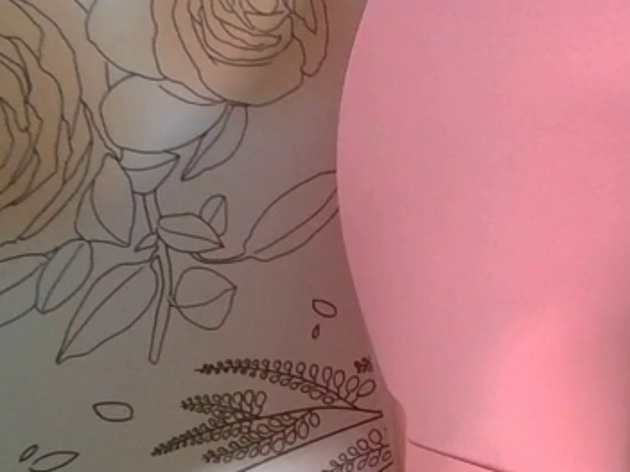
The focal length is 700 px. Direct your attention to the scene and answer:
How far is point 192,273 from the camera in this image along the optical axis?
0.11m

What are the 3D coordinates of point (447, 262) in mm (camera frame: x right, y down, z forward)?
(23, 5, 117)

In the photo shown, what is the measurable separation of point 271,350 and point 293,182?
0.087ft

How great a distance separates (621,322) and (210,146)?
0.274 feet

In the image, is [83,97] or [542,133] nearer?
[83,97]

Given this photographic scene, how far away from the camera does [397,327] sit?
0.382ft

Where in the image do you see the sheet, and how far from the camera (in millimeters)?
(564, 174), 122 millimeters

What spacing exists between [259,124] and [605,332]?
0.08 meters

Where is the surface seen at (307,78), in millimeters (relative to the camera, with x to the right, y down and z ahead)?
(-1, -24, 109)

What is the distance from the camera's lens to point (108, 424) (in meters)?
0.10

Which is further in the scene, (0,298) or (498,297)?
(498,297)

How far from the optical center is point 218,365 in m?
0.11

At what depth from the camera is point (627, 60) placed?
0.406ft

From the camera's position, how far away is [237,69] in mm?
106

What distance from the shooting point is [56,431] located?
0.10 m

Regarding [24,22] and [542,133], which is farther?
[542,133]

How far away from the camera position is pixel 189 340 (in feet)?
0.35
